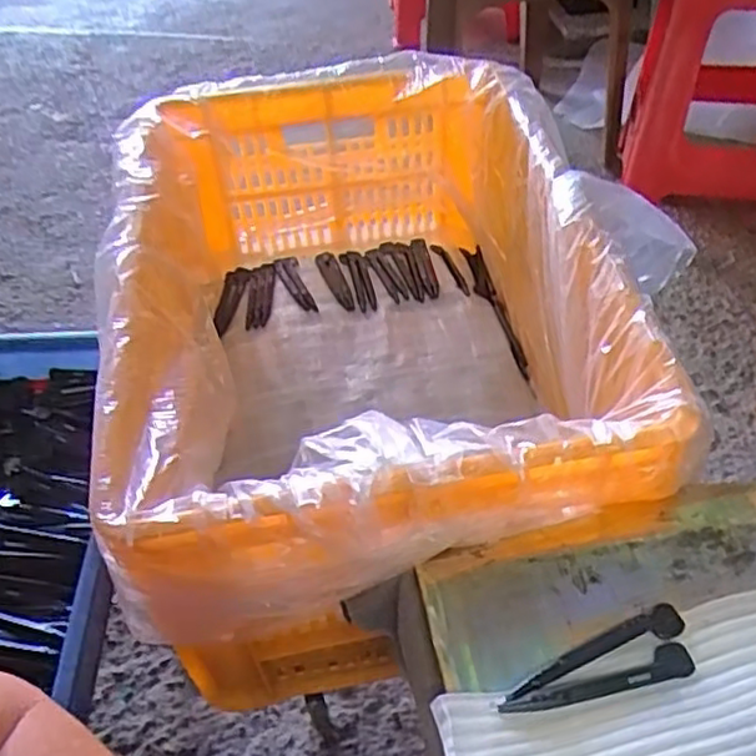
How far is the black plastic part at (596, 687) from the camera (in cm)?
37.9
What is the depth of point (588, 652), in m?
0.39
